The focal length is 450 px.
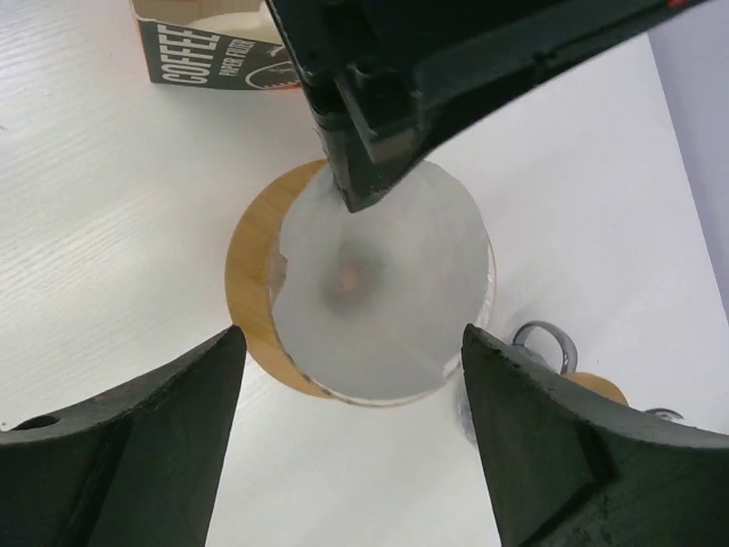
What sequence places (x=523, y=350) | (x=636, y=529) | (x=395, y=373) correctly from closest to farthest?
1. (x=636, y=529)
2. (x=395, y=373)
3. (x=523, y=350)

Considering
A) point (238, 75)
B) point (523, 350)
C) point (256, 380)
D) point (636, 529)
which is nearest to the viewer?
point (636, 529)

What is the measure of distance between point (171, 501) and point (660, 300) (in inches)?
23.21

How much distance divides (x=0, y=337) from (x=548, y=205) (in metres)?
0.464

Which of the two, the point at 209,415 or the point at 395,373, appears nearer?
the point at 209,415

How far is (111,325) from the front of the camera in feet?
1.009

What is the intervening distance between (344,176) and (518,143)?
0.340 m

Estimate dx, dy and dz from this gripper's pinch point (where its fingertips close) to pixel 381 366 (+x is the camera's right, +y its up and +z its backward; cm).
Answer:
(1.0, -1.4, -2.3)

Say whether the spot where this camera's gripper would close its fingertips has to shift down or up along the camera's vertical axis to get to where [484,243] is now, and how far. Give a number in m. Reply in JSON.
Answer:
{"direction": "up", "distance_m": 0.034}

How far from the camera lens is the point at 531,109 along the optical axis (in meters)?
0.428

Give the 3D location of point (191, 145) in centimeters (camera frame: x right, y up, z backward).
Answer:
(-12.3, 9.4, -31.6)

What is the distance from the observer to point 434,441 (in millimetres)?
423

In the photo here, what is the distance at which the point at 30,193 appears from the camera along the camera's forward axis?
11.11 inches

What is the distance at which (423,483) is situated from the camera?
422mm

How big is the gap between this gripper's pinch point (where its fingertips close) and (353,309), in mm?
30

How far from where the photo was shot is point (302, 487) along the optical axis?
1.231 ft

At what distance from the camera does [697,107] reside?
48.5 cm

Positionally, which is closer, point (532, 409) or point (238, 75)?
point (532, 409)

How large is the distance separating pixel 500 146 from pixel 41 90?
36.0cm

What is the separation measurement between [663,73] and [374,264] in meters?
0.505

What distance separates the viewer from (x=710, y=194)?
1.721ft

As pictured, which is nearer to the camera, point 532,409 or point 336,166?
point 532,409

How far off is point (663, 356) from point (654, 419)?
0.565 meters

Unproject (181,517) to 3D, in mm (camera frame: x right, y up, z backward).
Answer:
(-39, -52, -95)

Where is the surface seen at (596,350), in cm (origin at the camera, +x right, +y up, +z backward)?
(25.9, -8.1, -49.5)

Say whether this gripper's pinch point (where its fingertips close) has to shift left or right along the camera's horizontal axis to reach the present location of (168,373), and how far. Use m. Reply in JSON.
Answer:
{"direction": "left", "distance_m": 0.041}

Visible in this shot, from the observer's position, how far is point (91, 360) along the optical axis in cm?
30.5
